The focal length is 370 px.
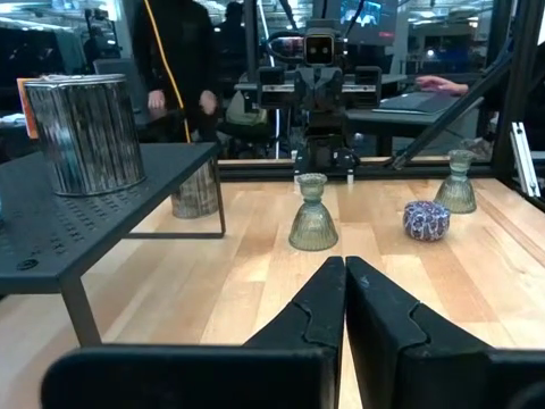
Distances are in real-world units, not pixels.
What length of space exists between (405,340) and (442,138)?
80.7 cm

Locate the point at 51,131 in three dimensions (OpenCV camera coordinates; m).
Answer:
(-0.173, -0.057, 0.305)

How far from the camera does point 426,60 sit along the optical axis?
243.9 centimetres

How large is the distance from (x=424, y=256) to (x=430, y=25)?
244.1cm

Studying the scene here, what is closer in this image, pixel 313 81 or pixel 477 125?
pixel 313 81

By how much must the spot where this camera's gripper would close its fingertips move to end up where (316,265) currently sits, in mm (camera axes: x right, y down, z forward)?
(35, 56, 352)

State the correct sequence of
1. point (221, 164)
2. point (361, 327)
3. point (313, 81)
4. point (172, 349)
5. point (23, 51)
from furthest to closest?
1. point (23, 51)
2. point (221, 164)
3. point (313, 81)
4. point (361, 327)
5. point (172, 349)

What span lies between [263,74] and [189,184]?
0.20 metres

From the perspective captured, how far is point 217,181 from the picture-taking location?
53.7 centimetres

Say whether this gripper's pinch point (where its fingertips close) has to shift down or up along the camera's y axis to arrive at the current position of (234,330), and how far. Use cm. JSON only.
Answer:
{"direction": "down", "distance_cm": 10.2}

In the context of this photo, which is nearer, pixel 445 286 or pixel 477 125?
pixel 445 286

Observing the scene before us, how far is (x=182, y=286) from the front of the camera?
1.442 ft

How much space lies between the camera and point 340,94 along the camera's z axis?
54.3cm

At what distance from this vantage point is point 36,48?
2.37m

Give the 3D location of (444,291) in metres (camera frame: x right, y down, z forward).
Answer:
(0.190, 0.096, 0.389)

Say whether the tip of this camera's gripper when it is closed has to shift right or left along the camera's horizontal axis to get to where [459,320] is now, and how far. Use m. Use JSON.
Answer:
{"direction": "right", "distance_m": 0.163}

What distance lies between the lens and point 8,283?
20.8 centimetres

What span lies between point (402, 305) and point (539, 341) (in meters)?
0.34

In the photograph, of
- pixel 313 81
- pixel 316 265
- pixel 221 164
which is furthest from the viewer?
pixel 221 164

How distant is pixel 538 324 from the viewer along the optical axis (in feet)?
1.08

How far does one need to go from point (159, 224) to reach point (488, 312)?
0.47 metres

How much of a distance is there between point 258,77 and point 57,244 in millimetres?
413

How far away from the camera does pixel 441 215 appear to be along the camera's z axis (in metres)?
0.48

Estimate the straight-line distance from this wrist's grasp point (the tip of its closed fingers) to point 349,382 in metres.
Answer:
0.23

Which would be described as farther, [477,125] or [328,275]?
[477,125]

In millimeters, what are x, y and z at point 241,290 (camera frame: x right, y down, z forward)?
(-35, 98, 422)

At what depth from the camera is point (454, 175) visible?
58.4 centimetres
